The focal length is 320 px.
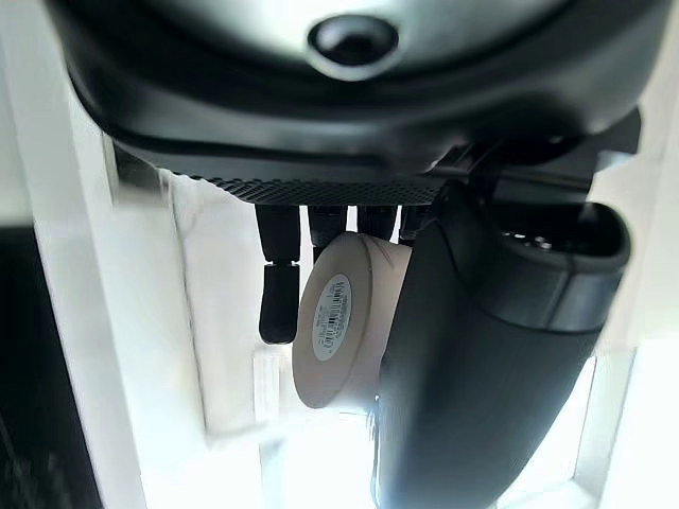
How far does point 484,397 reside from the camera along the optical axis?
6.2 centimetres

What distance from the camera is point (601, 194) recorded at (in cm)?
99.7

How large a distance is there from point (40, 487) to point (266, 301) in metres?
0.44

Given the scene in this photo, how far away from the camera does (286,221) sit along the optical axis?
144 millimetres

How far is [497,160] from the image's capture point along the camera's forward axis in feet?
0.18

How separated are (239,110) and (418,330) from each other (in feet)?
0.17

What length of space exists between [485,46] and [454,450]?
74 mm

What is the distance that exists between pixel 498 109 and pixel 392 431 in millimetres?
71

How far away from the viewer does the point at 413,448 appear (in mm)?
72

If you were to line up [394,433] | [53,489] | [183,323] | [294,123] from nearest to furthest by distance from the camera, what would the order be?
[294,123], [394,433], [53,489], [183,323]

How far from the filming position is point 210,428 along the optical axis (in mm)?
818

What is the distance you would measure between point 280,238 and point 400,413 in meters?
0.10

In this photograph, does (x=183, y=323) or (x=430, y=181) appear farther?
(x=183, y=323)

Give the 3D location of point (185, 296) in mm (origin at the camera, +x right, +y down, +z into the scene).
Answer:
(-338, 54, 640)

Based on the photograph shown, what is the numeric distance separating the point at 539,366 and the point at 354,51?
2.33 inches

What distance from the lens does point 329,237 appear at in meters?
0.15

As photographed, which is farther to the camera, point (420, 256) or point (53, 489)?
point (53, 489)

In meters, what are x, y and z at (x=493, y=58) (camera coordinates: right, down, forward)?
(0.019, -0.029, 0.044)

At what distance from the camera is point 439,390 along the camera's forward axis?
0.212 feet

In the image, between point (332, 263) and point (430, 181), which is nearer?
point (430, 181)

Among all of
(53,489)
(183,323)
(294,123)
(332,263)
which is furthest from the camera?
(183,323)

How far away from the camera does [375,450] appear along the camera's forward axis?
88 mm

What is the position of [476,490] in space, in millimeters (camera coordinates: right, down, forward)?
(27, 50, 73)
